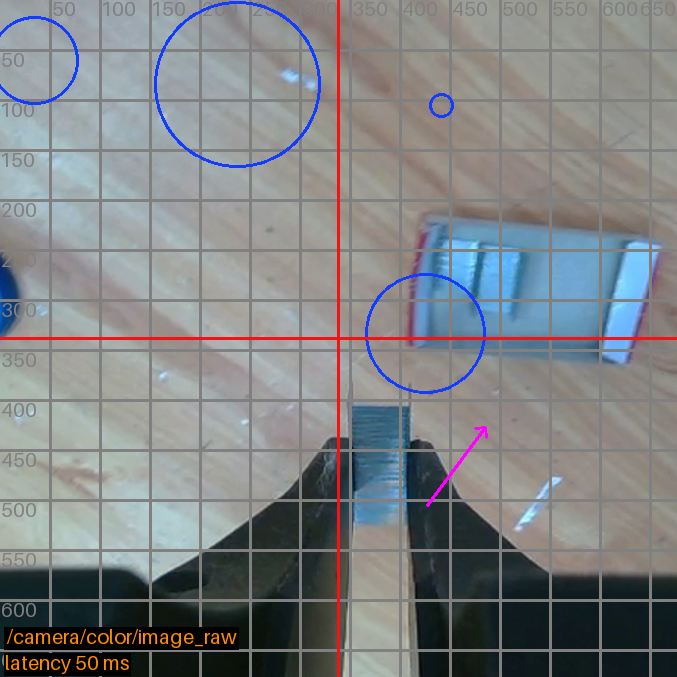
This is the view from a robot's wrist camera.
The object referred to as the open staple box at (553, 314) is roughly 7 centimeters long.
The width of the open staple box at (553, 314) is 4 centimeters.
